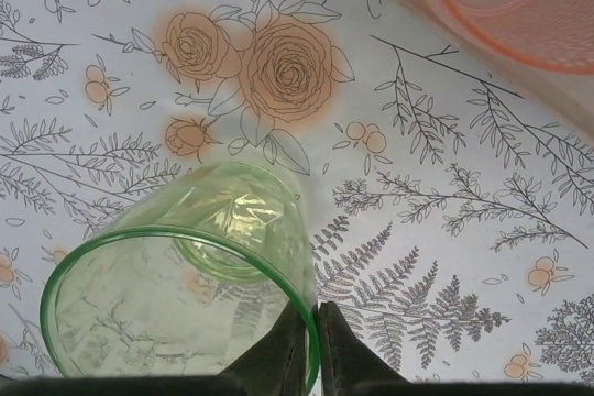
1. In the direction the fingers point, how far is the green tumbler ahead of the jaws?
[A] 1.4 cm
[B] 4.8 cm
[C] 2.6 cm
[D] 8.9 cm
C
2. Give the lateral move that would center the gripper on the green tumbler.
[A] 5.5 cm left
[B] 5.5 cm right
A
